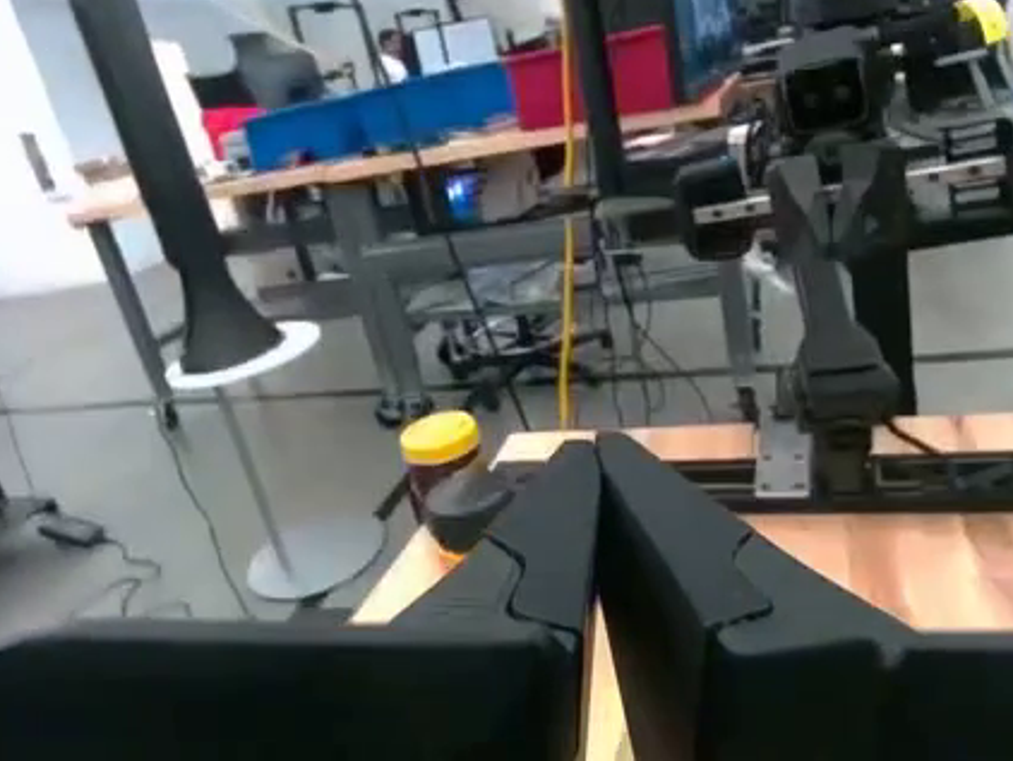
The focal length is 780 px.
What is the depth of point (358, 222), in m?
2.79
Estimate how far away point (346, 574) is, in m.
2.09
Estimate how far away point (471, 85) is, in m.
3.06
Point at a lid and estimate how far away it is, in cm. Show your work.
Pixel: (438, 438)
Edge pixels: (403, 445), (478, 430)
Apparent span = sqrt((478 - 403)**2 + (445 - 430)**2) = 76 px
Real span ~ 4.8 cm
Depth = focal length * real span / apparent span = 780 * 4.8 / 76 = 49.3 cm
